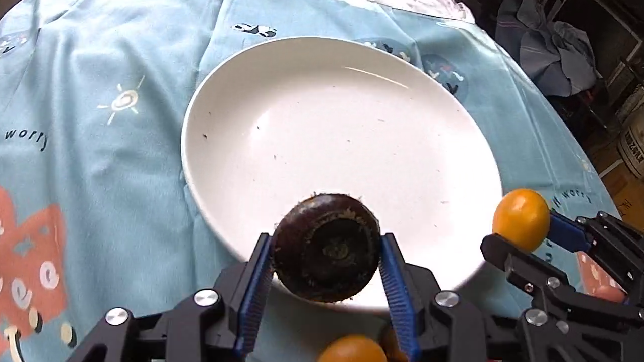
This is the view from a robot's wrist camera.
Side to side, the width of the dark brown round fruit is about 4.0 cm.
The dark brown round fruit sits 10.8 cm from the camera.
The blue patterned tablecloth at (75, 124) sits 18.3 cm from the camera.
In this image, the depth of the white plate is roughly 25.9 cm.
